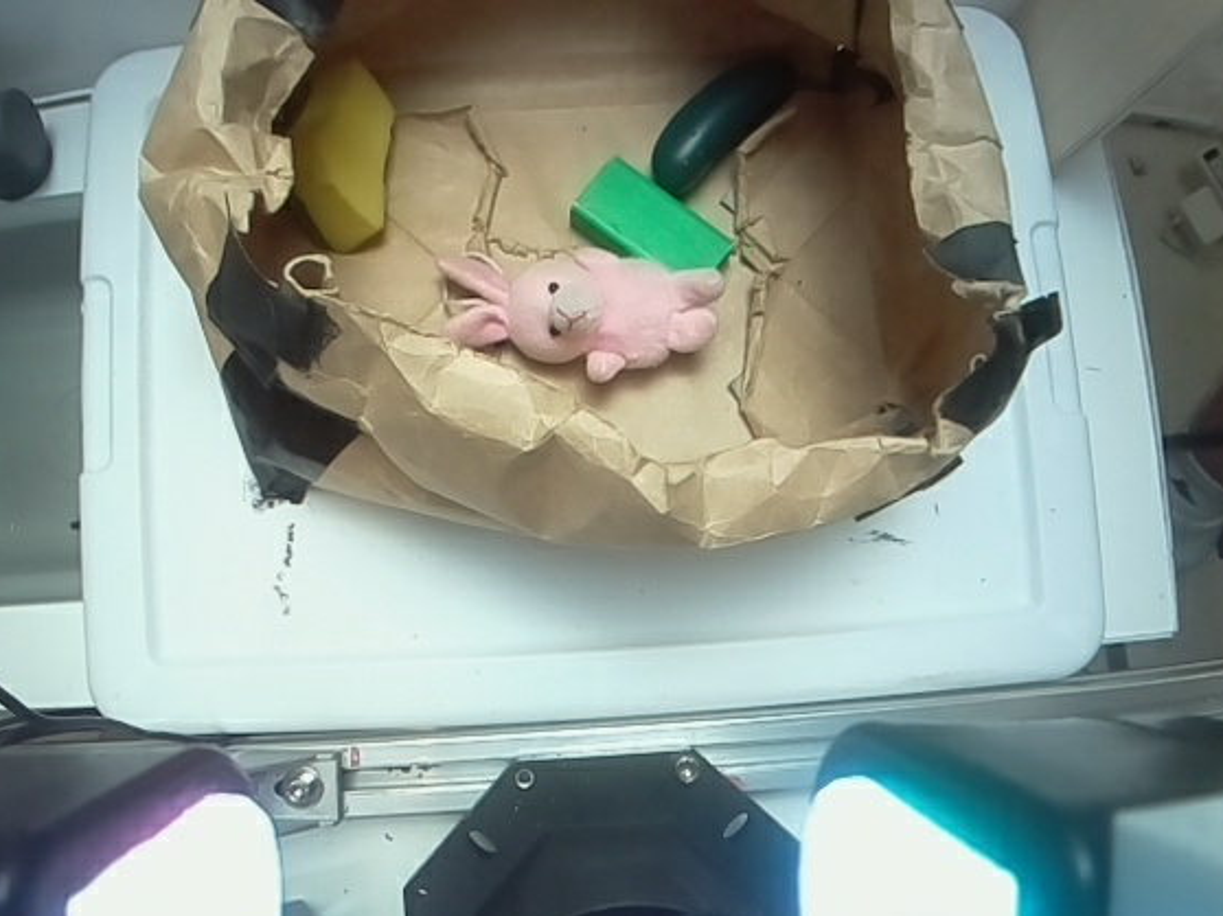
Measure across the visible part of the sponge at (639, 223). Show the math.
Real size ≈ 5.8 cm
Endpoints: (588, 187), (706, 271)
Size in the image = √((706 − 588)² + (271 − 187)²) = 145 px
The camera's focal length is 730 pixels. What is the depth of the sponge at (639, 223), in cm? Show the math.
Depth = focal length × real size ÷ size in the image = 730 × 5.8 ÷ 145 = 29.2 cm
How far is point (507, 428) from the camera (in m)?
0.19
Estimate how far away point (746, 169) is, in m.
0.28
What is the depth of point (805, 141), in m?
0.28
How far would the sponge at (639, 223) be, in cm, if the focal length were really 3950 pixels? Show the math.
Depth = focal length × real size ÷ size in the image = 3950 × 5.8 ÷ 145 = 158.0 cm
